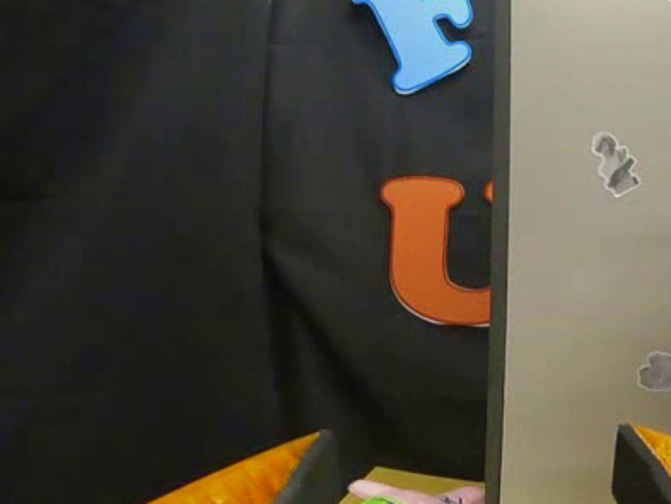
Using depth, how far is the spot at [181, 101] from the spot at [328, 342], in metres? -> 0.613 m
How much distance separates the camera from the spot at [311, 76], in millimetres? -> 1065 mm
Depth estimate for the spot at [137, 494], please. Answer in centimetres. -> 83.8 cm
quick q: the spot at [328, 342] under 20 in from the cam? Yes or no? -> no
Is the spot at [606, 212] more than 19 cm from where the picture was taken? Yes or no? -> yes
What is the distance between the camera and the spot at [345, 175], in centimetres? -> 106.7 cm
